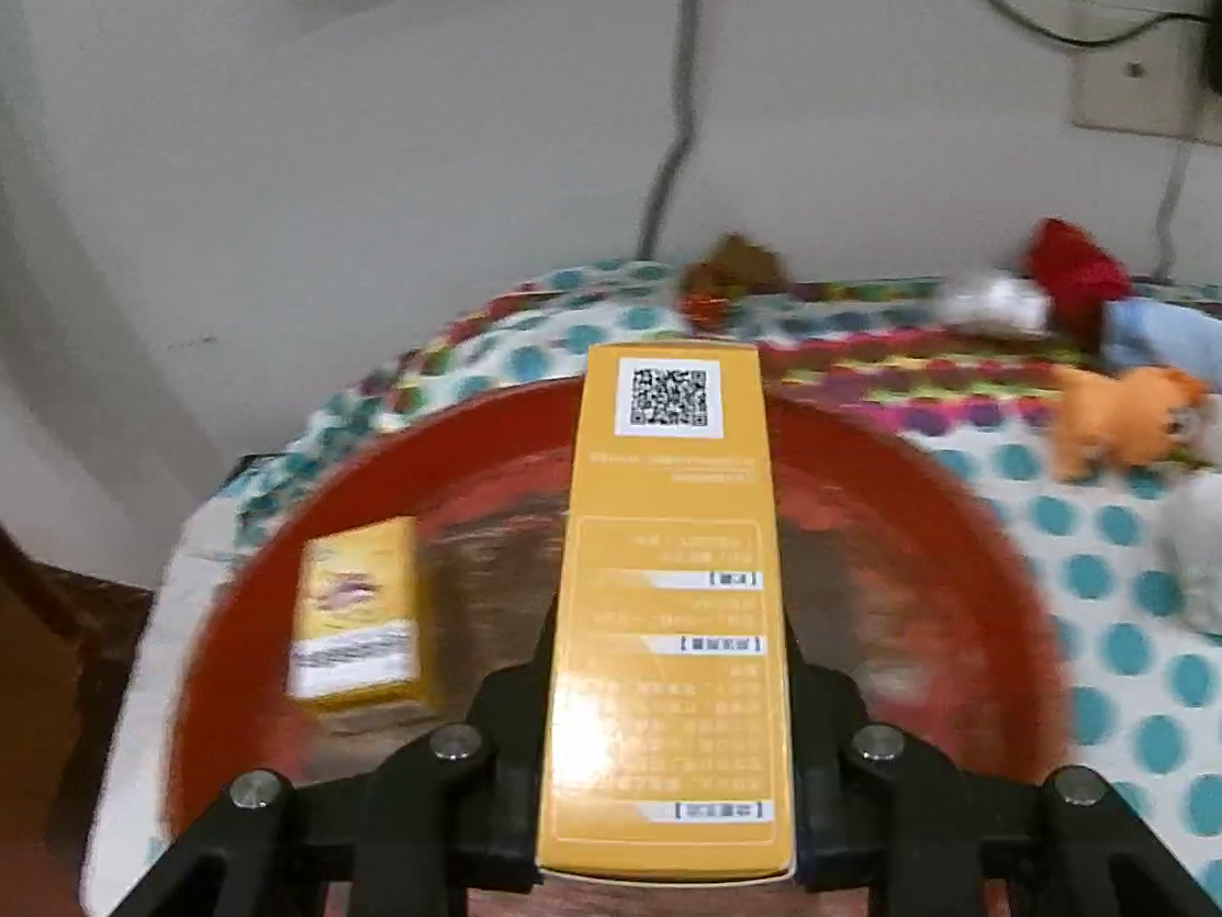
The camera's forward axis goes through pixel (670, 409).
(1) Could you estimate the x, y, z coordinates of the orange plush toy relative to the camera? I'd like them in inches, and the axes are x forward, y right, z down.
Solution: [10.0, 8.3, -0.2]
